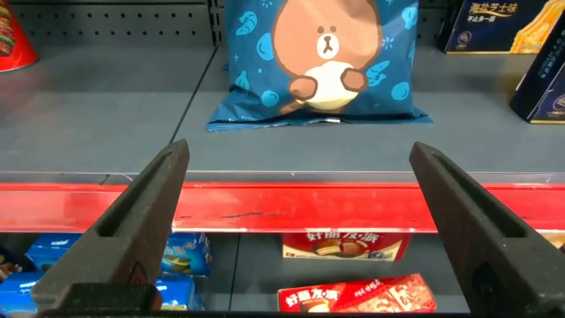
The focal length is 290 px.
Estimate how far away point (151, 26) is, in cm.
44.2
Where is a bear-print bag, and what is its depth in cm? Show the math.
Pixel: (322, 52)
Endpoints: (229, 65), (413, 57)
Apparent span = √((413 - 229)² + (65 - 57)²) = 184 px
Actual span ≈ 17.2 cm
Depth = focal length × actual span / apparent span = 290 × 17.2 / 184 = 27.1 cm
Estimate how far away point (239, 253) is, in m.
0.643
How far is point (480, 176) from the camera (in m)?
0.231
